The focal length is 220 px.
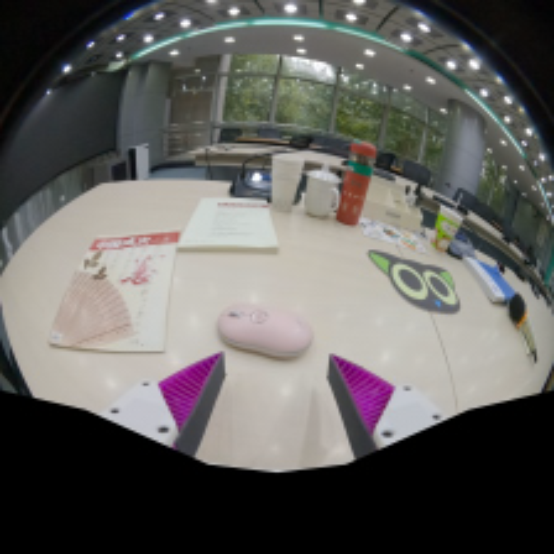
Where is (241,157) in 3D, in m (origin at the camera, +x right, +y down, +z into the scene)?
(-0.290, -0.953, 1.528)

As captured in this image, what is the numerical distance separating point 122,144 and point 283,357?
4.677 meters

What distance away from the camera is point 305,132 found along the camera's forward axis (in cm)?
405.0

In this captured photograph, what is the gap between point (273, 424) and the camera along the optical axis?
16.4cm

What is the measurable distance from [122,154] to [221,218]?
4.341m

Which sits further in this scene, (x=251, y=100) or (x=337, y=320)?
(x=251, y=100)

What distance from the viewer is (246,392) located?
7.40 inches

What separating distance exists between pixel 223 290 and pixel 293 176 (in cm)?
33.5

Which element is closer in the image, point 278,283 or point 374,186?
point 278,283

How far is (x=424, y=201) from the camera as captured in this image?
147.0 cm

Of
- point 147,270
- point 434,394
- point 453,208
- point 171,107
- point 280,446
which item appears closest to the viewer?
point 280,446

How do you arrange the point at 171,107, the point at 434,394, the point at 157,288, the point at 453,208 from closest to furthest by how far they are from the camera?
the point at 434,394 < the point at 157,288 < the point at 453,208 < the point at 171,107

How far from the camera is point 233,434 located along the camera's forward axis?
0.151 m

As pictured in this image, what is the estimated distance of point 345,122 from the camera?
3.808 m

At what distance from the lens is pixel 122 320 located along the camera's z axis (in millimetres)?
219

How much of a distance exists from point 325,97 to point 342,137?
3.517ft

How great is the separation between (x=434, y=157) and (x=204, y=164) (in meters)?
5.572

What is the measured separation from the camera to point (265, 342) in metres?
0.215

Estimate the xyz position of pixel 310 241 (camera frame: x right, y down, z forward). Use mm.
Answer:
(67, -72, 436)

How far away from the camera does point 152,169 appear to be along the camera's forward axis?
3819 mm

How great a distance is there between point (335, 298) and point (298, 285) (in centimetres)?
5.8

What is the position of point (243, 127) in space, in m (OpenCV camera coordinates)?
(-0.765, -3.376, 4.011)

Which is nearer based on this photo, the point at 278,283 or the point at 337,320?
the point at 337,320
